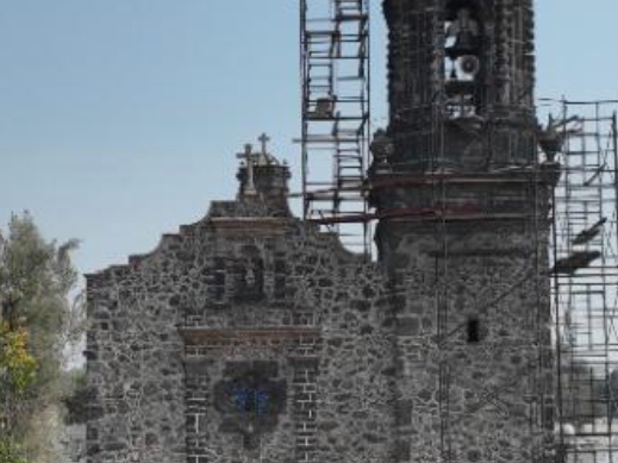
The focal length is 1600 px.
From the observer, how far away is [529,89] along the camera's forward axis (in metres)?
30.5

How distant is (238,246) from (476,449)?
577cm

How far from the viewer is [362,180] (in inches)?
1237

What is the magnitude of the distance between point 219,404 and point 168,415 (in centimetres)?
97

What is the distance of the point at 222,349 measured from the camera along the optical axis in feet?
96.9

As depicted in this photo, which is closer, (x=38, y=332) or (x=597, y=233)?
(x=597, y=233)

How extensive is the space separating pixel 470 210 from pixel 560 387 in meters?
4.65

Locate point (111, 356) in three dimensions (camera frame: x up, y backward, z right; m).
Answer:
(-2.32, -29.65, -3.66)

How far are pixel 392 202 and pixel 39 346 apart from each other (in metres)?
15.6

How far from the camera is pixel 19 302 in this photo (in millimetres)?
43084

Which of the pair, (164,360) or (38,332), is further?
(38,332)

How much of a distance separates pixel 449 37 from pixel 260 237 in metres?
5.42

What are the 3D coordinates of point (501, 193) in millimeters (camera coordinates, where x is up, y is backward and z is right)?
(709, -29830, 3592)

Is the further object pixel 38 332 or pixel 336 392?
pixel 38 332

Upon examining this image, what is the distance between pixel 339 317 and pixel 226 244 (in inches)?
97.8

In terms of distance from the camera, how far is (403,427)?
2930cm

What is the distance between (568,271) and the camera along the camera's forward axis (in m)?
32.1

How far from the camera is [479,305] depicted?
97.5 feet

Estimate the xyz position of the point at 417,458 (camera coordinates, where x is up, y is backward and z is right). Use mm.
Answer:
(-4170, -29252, 1987)

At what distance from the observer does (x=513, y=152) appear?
3008 centimetres

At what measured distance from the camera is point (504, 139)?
3014 cm
